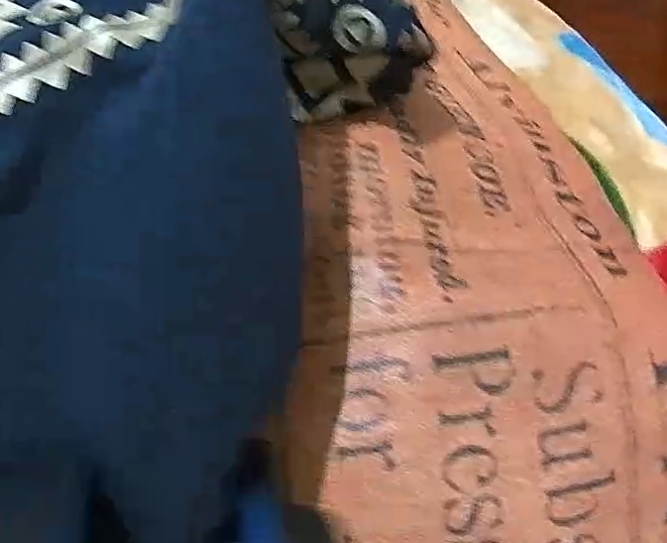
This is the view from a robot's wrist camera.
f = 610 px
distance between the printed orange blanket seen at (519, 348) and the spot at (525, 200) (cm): 5.1
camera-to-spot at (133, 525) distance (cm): 9.4
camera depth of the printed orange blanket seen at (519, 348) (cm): 13.5
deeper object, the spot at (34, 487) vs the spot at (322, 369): spot at (322, 369)
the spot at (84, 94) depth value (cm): 11.9
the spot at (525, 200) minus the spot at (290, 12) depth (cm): 2.2
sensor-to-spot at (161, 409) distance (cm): 10.0
